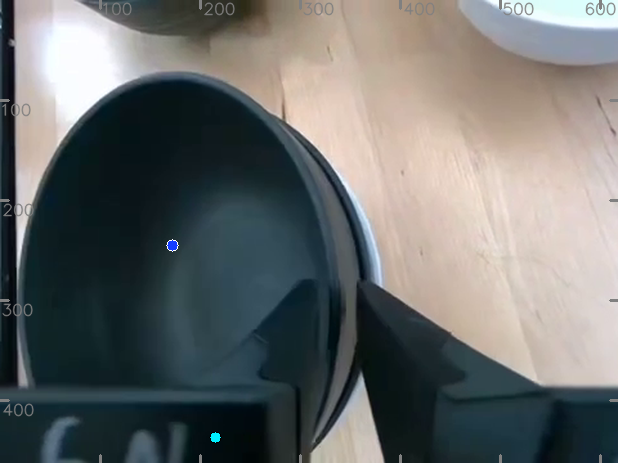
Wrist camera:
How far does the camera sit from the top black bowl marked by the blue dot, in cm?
17.0
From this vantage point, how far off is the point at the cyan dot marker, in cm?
3.5
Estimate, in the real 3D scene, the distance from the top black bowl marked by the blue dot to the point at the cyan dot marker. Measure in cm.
14.3
